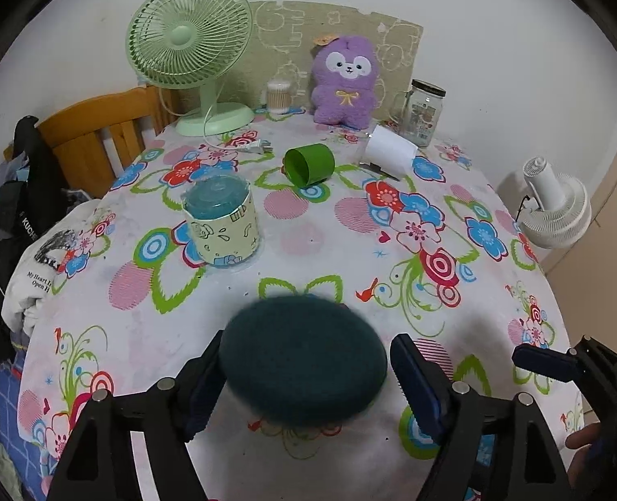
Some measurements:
**Find the depth of the point at [219, 285]. (in centimetres)**
22.0 cm

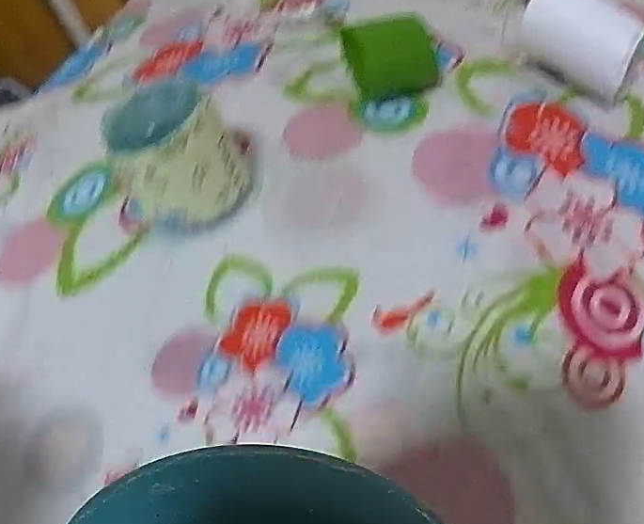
**Find the depth of the point at [58, 372]. (in centimetres)**
28.1 cm

